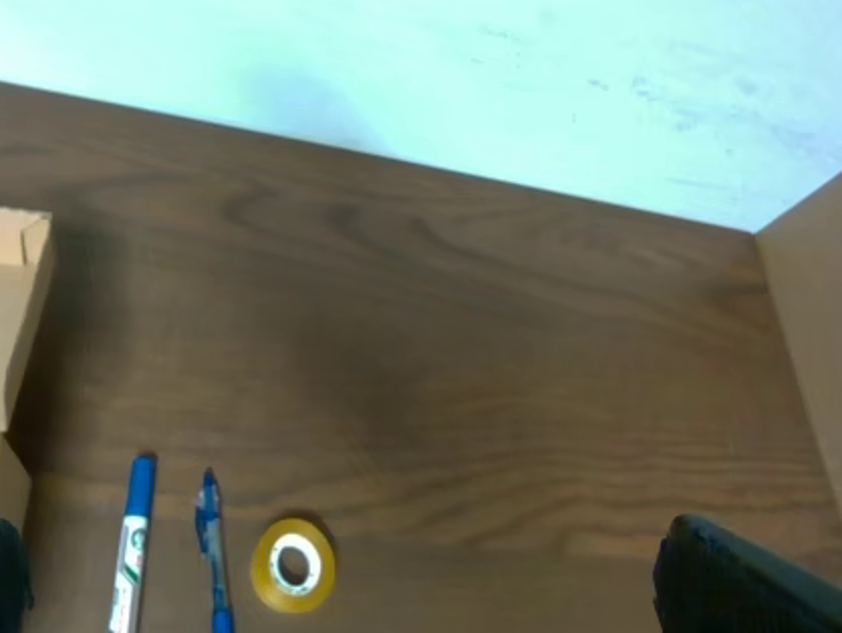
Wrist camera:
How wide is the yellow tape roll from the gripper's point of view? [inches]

2.1

